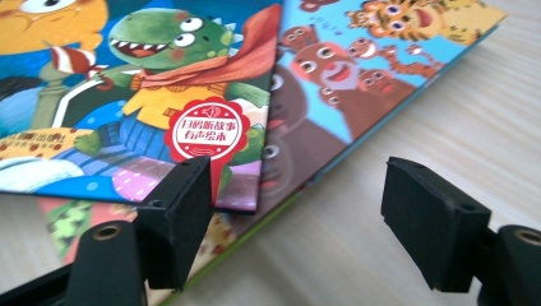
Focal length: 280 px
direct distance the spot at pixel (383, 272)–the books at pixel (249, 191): 76 millimetres
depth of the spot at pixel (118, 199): 98 millimetres
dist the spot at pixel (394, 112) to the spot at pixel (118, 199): 128 millimetres
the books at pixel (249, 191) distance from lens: 98 millimetres
